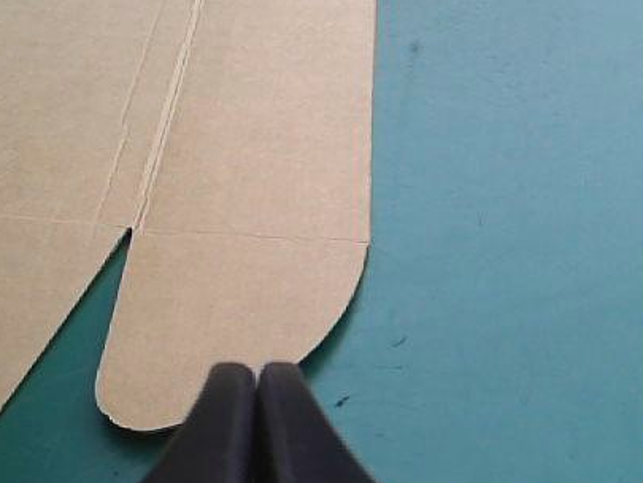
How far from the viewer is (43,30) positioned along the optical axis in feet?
1.37

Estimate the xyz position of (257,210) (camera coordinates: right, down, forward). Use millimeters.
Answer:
(-27, -13, 336)

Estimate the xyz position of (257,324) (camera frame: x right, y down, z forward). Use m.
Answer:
(-0.024, 0.032, 0.298)

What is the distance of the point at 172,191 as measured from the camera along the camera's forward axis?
342 millimetres

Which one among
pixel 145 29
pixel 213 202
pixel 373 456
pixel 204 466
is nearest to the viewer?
pixel 204 466

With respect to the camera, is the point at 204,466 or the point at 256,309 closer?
the point at 204,466

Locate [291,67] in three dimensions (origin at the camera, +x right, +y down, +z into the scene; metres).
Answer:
(-0.015, -0.090, 0.402)

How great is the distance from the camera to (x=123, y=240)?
0.32m

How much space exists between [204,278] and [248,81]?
0.418 ft

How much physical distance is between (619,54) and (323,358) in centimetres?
23.7

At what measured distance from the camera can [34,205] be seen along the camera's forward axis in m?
0.33

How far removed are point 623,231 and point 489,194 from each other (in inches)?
2.11

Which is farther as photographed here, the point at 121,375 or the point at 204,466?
the point at 121,375

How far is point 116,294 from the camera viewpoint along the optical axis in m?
0.30

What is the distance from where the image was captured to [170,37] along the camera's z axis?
41.8cm

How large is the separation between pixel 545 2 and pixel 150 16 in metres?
0.22

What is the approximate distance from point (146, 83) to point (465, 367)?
0.21 metres

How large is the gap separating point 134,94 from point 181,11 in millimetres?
75

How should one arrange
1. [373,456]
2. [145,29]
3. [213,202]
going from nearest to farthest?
1. [373,456]
2. [213,202]
3. [145,29]

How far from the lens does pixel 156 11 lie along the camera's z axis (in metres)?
0.43

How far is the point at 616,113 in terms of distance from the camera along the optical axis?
38.3cm

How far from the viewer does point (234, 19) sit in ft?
1.41
